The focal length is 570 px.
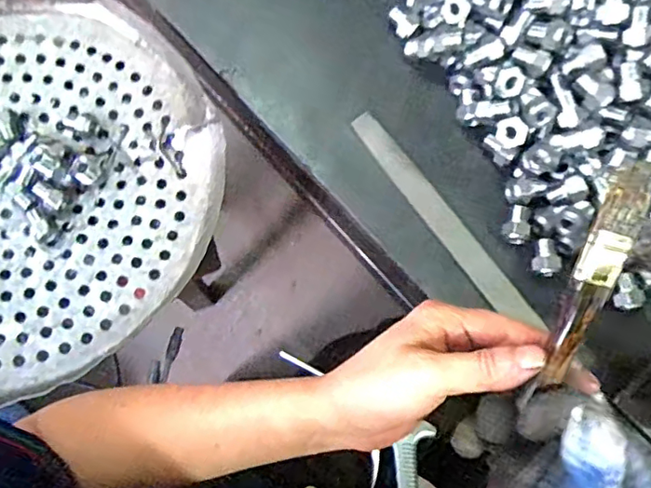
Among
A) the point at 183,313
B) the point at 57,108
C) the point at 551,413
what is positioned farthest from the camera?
the point at 183,313

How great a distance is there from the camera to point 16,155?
1.705 ft

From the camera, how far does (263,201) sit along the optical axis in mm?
1034

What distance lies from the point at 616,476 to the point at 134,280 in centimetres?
39.5

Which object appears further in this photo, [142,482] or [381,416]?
[142,482]

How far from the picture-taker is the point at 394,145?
0.500 m

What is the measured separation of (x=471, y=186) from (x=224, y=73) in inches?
9.61

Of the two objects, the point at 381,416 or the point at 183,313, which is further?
the point at 183,313

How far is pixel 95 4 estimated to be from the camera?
1.825ft

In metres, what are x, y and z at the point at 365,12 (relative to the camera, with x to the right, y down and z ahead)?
(0.037, -0.219, 0.545)

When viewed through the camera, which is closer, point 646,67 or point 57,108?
point 646,67

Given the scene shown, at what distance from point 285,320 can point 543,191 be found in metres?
0.660

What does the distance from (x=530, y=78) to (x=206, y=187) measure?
0.292 meters

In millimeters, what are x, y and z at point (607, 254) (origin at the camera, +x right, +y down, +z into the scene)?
(134, 5, 279)

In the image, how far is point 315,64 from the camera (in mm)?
541

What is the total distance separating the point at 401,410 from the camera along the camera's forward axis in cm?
28.9

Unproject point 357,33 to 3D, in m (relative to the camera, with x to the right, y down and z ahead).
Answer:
(0.029, -0.200, 0.545)

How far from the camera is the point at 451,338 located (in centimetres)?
30.4

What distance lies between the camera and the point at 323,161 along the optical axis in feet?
1.648

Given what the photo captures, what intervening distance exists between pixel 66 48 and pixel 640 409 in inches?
23.93

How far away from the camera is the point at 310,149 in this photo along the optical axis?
0.506 meters

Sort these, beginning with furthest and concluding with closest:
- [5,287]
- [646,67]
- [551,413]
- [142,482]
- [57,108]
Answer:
1. [57,108]
2. [5,287]
3. [646,67]
4. [142,482]
5. [551,413]

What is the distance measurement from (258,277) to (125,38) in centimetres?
56.8
